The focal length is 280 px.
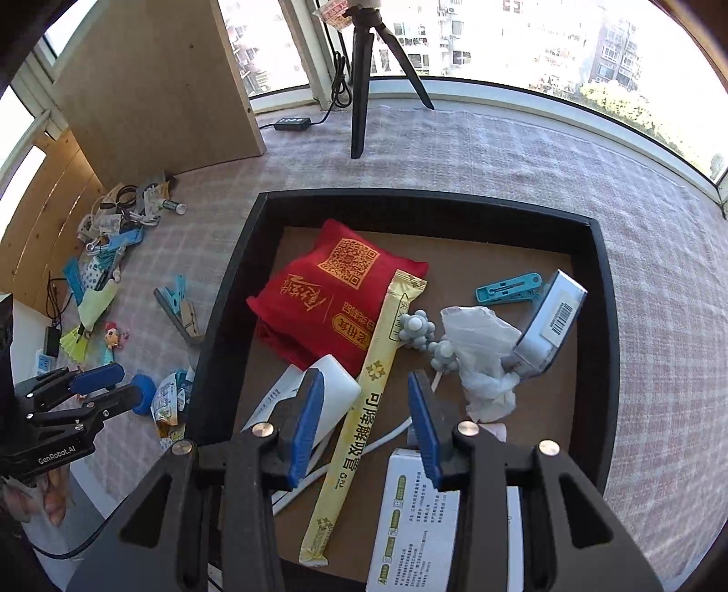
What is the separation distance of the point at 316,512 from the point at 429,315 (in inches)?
7.01

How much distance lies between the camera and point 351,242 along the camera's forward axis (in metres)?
0.207

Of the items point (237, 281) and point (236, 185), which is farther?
point (236, 185)

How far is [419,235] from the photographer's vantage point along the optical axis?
24.8 centimetres

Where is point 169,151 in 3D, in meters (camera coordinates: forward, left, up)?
(0.343, 0.339, 0.263)

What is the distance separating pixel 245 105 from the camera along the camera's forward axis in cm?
27.8

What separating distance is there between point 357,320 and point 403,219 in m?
0.102

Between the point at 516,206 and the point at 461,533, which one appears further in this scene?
the point at 516,206

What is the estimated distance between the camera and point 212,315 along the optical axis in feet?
0.674

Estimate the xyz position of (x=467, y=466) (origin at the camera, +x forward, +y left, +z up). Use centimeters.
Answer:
(6.5, -2.8, -4.5)

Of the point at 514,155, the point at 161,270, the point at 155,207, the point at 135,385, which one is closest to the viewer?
the point at 135,385

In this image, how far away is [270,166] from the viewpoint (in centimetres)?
33.0

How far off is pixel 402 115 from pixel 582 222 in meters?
0.275

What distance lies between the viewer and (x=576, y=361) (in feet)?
0.599

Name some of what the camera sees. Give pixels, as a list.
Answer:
- clear plastic bag (482, 351)

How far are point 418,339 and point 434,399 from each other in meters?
0.082

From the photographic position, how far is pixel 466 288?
223 millimetres

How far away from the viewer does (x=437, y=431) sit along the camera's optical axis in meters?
0.077
